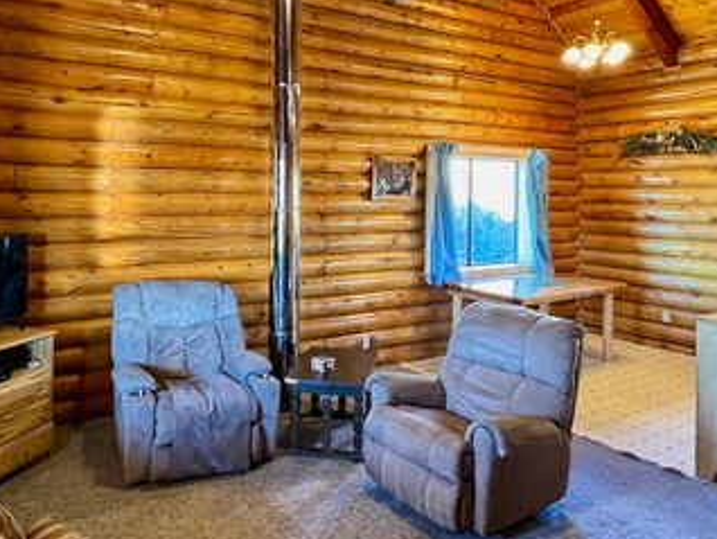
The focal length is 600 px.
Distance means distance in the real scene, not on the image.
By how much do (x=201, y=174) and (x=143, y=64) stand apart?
3.03 ft

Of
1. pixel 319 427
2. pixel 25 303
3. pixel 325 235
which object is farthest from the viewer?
pixel 325 235

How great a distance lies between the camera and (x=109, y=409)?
4278 millimetres

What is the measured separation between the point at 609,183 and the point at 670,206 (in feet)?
2.33

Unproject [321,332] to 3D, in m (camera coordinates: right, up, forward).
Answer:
(-0.36, -0.52, 5.37)

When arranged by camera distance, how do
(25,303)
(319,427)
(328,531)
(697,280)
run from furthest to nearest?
(697,280) > (319,427) > (25,303) > (328,531)

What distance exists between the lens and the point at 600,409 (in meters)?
4.86

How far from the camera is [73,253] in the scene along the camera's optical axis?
3.96 meters

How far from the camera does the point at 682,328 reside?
6598 mm

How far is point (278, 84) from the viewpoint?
423 centimetres

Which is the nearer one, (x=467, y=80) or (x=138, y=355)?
(x=138, y=355)

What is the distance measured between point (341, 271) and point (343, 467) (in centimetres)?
208

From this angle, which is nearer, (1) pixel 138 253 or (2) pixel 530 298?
(1) pixel 138 253

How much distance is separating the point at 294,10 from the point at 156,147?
1.45 metres

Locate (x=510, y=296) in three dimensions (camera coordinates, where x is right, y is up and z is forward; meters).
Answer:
(1.32, -0.20, 5.55)

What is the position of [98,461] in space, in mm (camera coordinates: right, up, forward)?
(-1546, -1103, 3542)

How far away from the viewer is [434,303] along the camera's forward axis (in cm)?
608

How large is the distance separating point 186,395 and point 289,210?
1.56 metres

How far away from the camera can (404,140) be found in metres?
5.66

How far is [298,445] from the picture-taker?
3831 mm

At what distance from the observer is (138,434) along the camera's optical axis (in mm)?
3199

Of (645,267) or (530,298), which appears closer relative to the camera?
(530,298)

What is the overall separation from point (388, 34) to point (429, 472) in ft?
13.0
